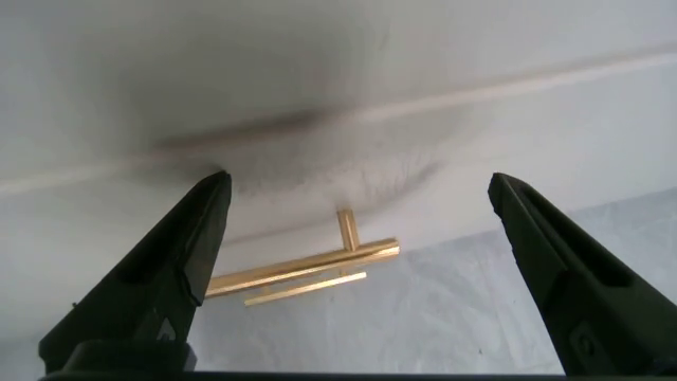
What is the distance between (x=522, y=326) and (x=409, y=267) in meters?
0.22

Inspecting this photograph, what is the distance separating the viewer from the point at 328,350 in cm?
62.0

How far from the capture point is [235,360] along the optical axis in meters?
0.61

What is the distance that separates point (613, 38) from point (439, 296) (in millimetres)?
580

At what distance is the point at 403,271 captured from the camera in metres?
0.65

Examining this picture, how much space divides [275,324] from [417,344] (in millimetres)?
259

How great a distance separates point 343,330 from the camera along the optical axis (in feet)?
2.06

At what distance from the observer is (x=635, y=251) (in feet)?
2.07

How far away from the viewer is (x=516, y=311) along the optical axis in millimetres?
628

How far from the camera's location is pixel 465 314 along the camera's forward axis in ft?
2.07

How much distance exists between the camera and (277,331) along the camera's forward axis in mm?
629

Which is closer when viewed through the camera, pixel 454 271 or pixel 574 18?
pixel 574 18

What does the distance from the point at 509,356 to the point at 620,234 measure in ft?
1.02

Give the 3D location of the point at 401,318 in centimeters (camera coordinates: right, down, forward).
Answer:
(12.0, 23.6, 63.1)

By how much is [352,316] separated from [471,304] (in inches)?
8.64

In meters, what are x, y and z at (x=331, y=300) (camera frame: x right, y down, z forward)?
(-0.008, 0.205, 0.640)

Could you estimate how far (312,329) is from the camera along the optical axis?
2.064ft

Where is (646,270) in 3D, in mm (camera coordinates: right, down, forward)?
(564, 148, 620)

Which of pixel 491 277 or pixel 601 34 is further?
pixel 491 277

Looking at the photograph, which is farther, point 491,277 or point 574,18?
point 491,277

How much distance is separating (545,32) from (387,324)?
0.59m
